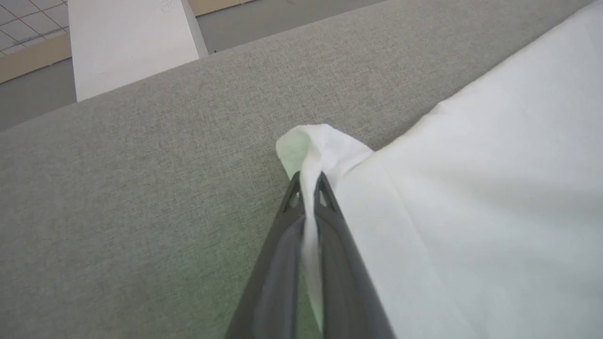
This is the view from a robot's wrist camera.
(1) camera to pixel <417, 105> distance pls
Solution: 14.5 cm
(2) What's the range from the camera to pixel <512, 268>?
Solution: 11.3 cm
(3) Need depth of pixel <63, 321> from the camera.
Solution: 11.1 cm
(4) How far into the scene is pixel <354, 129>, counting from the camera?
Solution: 14.0 cm
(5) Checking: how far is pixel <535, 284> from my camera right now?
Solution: 10.6 cm
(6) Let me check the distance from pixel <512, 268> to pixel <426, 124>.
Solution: 8.8 cm
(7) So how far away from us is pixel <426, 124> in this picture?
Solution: 14.0 cm
